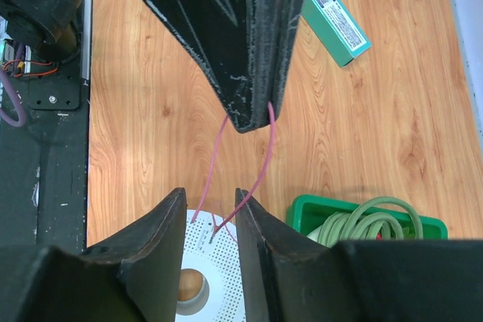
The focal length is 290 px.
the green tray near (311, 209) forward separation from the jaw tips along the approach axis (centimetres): 14
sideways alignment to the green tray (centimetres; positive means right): 16
